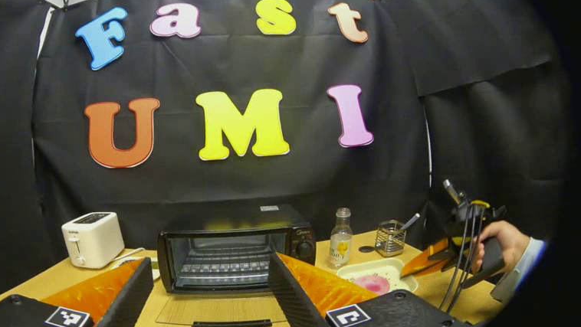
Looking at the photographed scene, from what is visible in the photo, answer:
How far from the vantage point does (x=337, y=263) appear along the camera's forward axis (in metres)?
0.589

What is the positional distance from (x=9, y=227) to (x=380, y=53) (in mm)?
1736

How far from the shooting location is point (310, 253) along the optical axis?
47.8 centimetres

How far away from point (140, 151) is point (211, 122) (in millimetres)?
292

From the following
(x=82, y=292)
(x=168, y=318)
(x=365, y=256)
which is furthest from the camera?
(x=365, y=256)

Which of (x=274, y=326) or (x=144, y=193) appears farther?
(x=144, y=193)

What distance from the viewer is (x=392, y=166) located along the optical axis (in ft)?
3.297

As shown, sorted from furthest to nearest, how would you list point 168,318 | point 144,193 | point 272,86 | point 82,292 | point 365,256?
point 272,86
point 144,193
point 365,256
point 168,318
point 82,292

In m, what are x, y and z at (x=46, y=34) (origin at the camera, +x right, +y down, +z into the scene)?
(-1.020, -0.691, 0.520)

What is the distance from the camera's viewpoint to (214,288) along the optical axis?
457 mm

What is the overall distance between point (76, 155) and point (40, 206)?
289 mm

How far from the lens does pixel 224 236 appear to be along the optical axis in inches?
17.86

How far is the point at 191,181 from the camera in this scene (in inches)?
32.02

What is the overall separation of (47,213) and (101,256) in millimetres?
421

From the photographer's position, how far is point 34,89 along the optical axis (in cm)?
52.9

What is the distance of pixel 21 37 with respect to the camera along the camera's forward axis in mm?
367

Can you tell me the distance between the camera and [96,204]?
0.677 m

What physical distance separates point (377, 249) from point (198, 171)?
2.201 feet

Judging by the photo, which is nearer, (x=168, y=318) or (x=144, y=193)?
(x=168, y=318)

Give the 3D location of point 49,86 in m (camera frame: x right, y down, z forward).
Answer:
(-0.919, -0.361, 0.565)

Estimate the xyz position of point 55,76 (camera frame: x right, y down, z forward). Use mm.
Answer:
(-902, -413, 577)

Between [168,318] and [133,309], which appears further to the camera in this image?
[168,318]

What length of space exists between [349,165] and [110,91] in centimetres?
99.6
